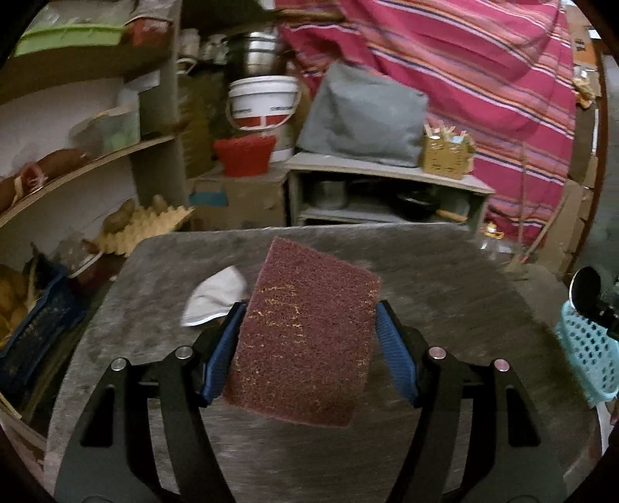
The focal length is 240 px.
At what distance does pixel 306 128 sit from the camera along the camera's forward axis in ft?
2.944

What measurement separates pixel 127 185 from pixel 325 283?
0.937 meters

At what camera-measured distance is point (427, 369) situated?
6.6 centimetres

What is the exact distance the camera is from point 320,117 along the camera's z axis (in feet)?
2.783

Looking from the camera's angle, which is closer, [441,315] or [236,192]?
[441,315]

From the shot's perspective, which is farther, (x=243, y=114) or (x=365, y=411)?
(x=243, y=114)

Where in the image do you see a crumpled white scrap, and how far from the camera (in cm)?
[217,298], 28.4 cm

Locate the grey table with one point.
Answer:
(445, 279)

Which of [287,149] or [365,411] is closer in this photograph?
[365,411]

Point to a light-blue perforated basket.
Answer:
(588, 356)

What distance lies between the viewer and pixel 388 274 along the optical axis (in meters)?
0.358

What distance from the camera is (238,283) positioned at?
12.21 inches

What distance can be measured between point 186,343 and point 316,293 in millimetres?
224

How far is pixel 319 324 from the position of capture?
10.4cm

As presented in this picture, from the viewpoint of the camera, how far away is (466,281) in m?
0.332

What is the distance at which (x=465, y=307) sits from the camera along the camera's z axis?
0.942 feet

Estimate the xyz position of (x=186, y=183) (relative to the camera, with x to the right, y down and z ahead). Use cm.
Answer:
(-42.0, -21.5, 72.1)

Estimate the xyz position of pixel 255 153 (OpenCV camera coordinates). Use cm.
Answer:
(-17.8, -30.6, 73.0)

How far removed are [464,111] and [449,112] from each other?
0.092 meters

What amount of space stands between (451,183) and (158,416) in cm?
91.1
